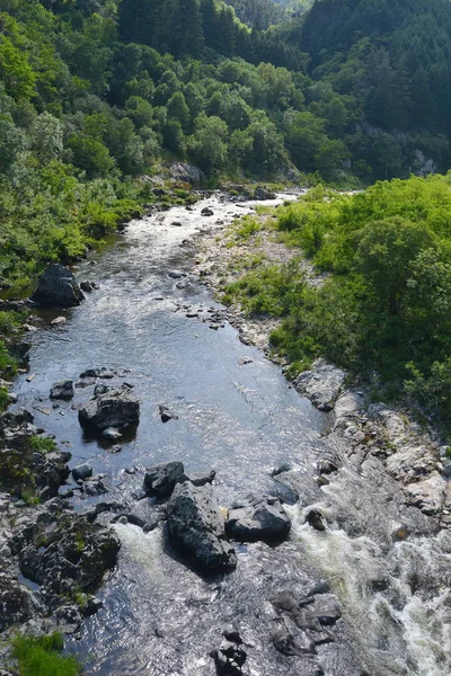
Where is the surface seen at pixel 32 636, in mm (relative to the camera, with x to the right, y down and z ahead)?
(-5226, 8060, 13867)

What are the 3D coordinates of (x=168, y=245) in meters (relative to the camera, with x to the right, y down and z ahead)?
(-6.33, -10.34, 57.03)

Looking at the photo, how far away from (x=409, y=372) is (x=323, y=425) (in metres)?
5.82

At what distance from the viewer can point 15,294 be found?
38.2 meters

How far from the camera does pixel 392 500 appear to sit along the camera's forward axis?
21031 mm

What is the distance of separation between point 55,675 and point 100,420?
12.2 m

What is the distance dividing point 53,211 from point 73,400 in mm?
31066

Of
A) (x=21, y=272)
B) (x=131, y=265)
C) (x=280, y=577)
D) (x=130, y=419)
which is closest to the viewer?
(x=280, y=577)

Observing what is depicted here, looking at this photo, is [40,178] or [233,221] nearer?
[40,178]

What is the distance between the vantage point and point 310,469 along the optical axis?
22.7m

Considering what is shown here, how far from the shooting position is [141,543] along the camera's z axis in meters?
18.0

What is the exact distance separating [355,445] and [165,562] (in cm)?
1127

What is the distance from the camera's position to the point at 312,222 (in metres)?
54.2

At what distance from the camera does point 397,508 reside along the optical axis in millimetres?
20594

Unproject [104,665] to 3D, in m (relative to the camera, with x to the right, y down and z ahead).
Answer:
(-3.22, 8.71, 13.64)

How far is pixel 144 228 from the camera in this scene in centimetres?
6397

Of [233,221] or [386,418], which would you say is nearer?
[386,418]

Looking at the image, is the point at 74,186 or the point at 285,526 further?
the point at 74,186

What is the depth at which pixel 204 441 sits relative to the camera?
24.2 m

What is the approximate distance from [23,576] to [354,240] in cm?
2955

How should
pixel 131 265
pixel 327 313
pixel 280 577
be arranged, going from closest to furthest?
pixel 280 577 → pixel 327 313 → pixel 131 265

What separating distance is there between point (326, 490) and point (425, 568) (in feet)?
15.9

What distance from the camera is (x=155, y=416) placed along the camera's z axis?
84.5 feet
